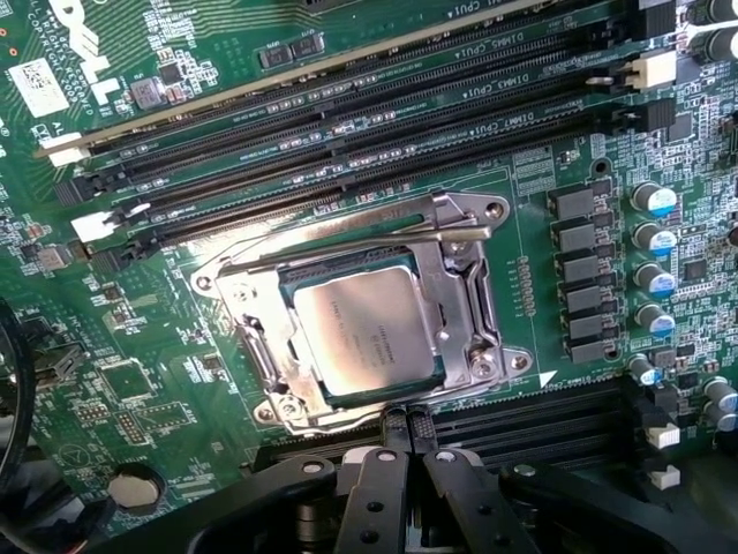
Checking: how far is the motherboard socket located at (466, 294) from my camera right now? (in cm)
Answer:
14.3 cm.
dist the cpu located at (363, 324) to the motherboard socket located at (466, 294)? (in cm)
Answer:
3.4 cm.
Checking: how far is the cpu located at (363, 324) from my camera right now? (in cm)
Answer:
14.5 cm.
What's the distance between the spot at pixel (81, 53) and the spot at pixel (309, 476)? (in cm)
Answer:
12.4 cm.
